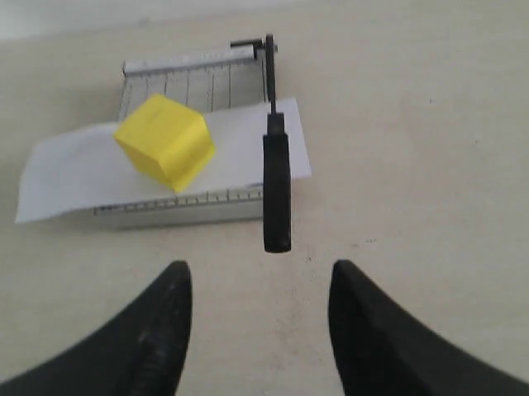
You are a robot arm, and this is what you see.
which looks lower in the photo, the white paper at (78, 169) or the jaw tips In the photo, the jaw tips appear lower than the white paper at (78, 169).
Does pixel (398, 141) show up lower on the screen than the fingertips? No.
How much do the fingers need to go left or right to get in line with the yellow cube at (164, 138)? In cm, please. From here, 8.4 cm to the left.
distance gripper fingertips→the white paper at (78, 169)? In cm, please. That's about 36.3 cm.
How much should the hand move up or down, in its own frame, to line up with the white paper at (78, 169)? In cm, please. You'd move 6.6 cm down.
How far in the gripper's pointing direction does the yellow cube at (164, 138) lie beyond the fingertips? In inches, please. It's 9.7 in.
